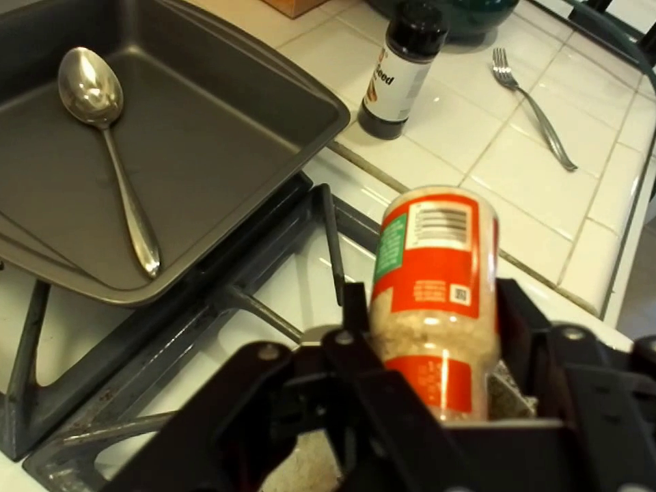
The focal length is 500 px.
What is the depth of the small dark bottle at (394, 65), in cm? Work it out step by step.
Physical span: about 4.1 cm
Edge pixels: (378, 60), (425, 77)
Span in pixels = sqrt((425 - 378)^2 + (77 - 60)^2) = 50 px
Distance = focal length * physical span / span in pixels = 500 * 4.1 / 50 = 41.0 cm
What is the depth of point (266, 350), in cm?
11.6
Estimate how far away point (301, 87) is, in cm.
36.7
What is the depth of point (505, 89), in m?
0.566
